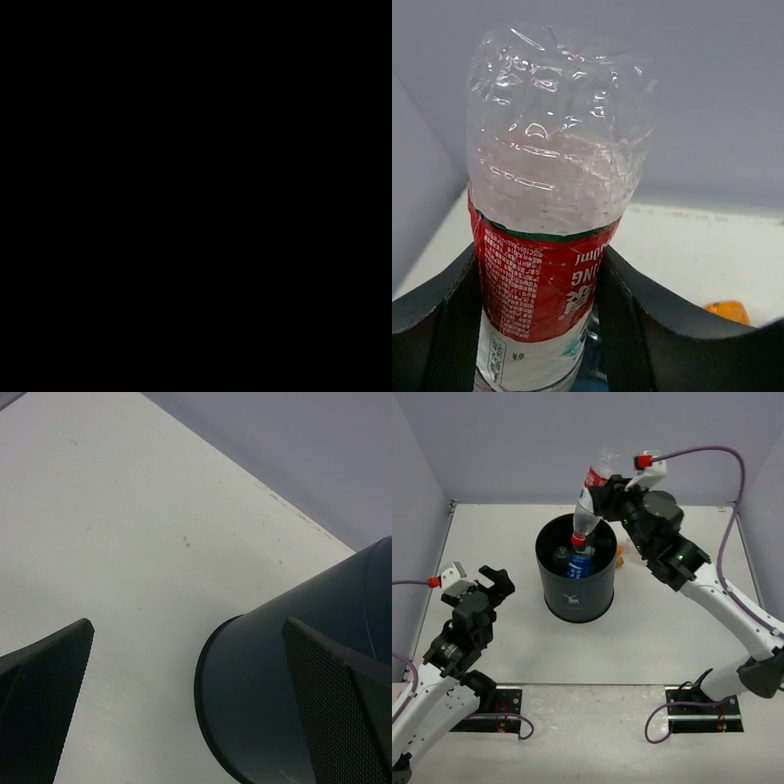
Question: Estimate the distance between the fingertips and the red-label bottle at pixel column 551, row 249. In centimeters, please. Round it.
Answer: 4 centimetres

